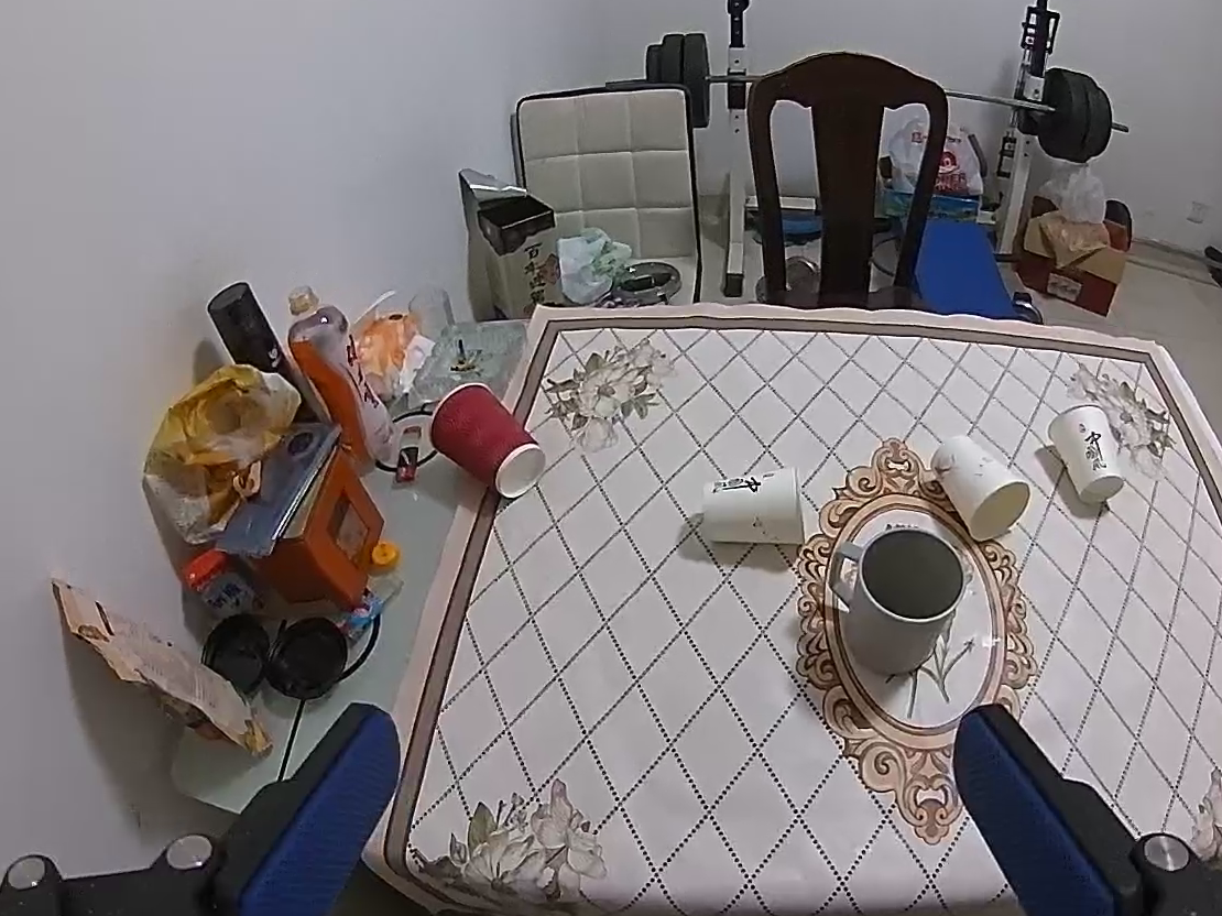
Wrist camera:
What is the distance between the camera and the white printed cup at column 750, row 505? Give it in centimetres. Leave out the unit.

58

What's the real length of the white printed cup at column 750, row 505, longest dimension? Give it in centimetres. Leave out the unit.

9

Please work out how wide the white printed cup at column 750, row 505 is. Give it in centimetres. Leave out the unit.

6

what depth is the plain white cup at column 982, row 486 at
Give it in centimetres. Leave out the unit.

57

